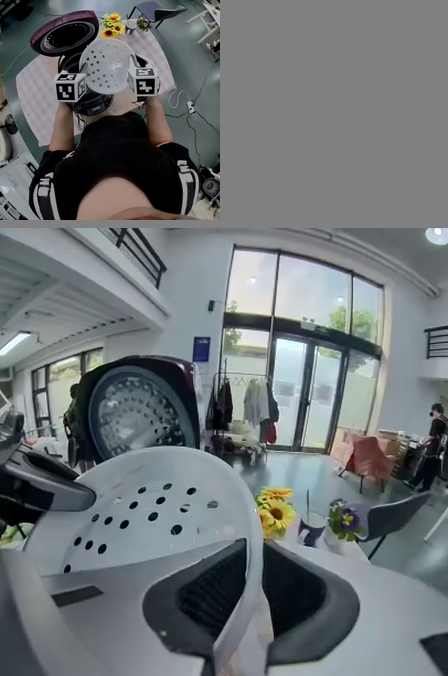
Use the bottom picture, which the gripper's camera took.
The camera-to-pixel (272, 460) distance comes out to 301 centimetres.
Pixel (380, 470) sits 176 centimetres from the camera.
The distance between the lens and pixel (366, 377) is 274 centimetres.
